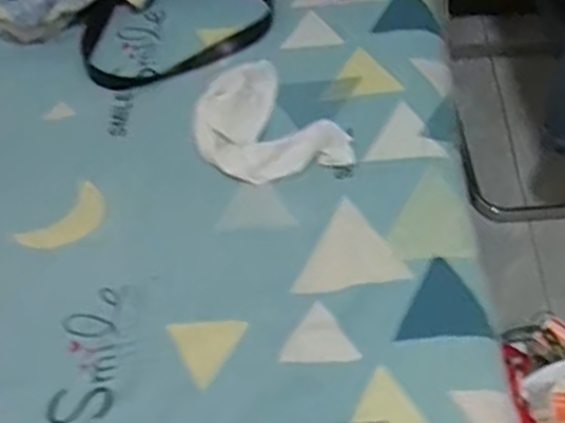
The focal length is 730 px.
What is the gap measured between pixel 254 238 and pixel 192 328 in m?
0.156

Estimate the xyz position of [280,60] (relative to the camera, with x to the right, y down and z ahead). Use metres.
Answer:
(-0.002, -0.241, 1.161)

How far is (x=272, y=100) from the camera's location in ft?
3.676

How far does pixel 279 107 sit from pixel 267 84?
1.72 inches

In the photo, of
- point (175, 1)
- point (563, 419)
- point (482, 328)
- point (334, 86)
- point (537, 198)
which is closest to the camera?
point (482, 328)

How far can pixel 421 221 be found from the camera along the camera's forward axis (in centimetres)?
100.4

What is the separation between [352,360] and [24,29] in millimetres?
775

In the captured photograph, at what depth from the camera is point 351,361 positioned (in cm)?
89.0

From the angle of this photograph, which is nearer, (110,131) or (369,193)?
(369,193)

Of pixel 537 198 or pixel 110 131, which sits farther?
pixel 537 198

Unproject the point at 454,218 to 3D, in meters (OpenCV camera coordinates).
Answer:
(0.237, 0.009, 1.001)

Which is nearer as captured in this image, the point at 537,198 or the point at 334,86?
the point at 334,86

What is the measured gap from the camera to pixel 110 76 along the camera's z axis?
3.916ft

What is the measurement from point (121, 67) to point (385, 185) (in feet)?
1.595

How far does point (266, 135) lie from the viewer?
1085 mm

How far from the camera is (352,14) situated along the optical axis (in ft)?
4.001

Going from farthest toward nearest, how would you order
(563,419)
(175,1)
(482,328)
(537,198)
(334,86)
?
1. (537,198)
2. (175,1)
3. (334,86)
4. (563,419)
5. (482,328)

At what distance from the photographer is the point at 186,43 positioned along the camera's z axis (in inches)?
49.30

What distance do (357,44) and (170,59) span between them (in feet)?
1.066

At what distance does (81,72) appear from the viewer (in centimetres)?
122.2

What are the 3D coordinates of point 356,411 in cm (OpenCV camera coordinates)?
(8.7, 23.5, 85.2)

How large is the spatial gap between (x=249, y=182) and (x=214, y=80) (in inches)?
7.99

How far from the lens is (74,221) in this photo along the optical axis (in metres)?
1.048
